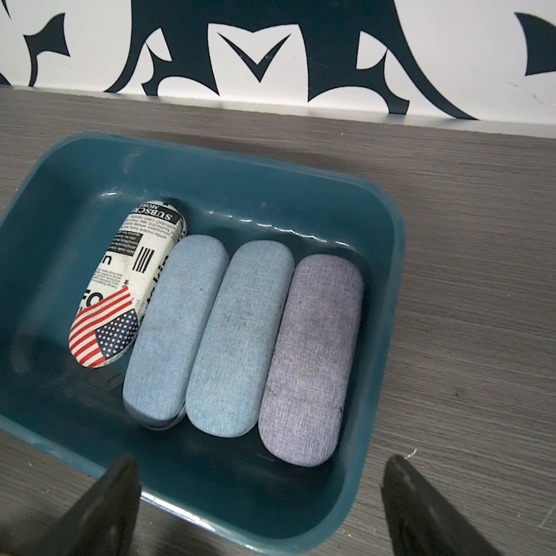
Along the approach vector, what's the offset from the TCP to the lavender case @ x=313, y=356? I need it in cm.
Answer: ~12.9 cm
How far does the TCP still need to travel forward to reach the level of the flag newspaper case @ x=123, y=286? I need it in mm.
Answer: ~195 mm
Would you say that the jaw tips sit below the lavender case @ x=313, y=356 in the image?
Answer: Yes
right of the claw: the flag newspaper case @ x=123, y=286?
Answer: No
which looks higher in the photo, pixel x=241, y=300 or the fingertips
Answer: Pixel x=241, y=300
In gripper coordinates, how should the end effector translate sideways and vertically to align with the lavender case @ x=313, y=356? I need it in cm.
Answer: 3.3 cm to the right and 6.0 cm down
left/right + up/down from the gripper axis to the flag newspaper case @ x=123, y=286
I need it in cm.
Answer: 13.1 cm to the left and 4.0 cm down
